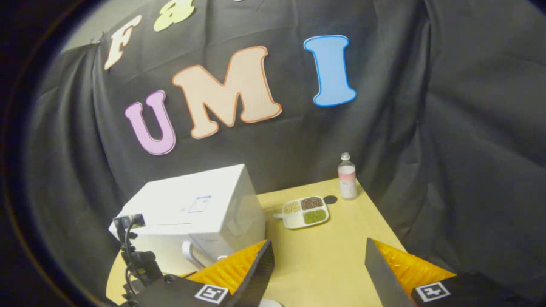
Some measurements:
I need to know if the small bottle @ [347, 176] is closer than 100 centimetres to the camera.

Yep

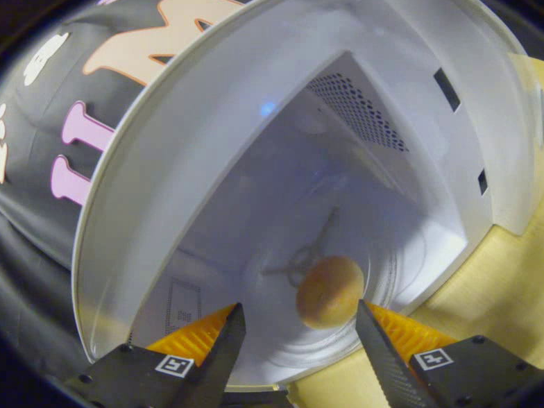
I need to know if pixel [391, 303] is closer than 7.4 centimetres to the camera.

Nope

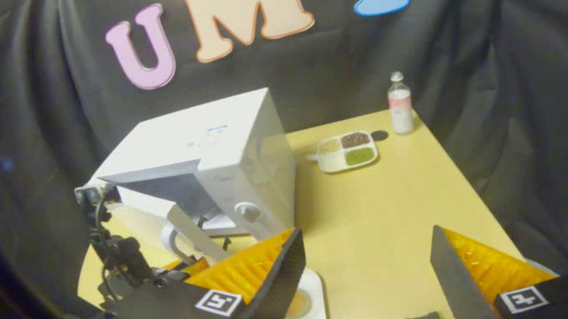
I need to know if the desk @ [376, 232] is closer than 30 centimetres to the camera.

Nope

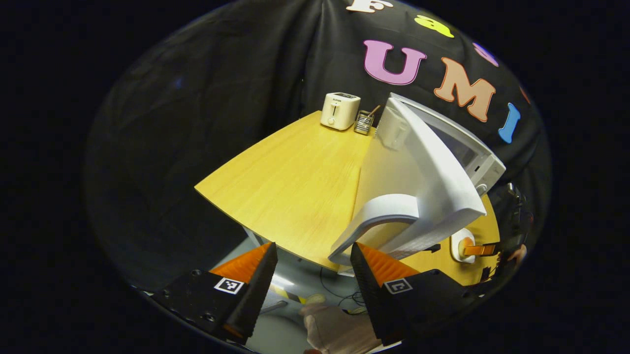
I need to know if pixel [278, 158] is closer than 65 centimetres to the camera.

Yep

